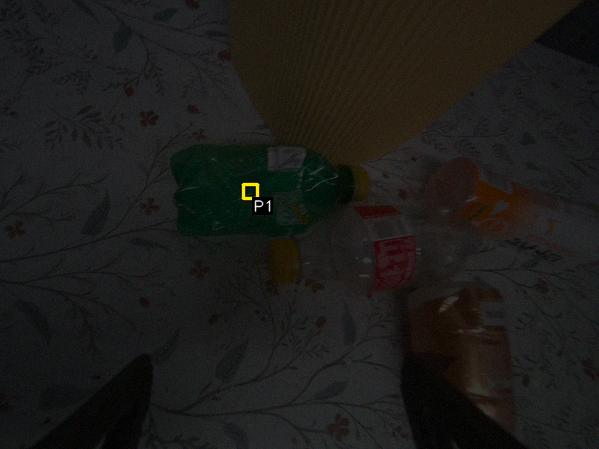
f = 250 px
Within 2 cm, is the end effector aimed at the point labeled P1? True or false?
False
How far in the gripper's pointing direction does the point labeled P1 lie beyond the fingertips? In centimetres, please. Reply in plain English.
11 cm more.
